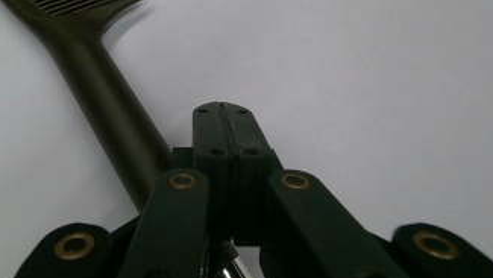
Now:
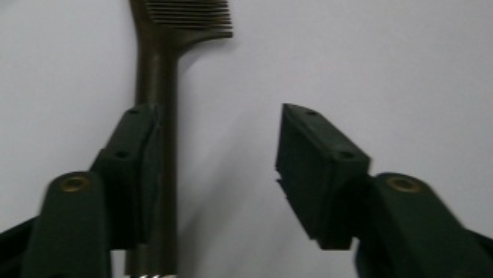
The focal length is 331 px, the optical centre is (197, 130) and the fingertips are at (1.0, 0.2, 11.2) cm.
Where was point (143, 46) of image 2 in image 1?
[53, 42]
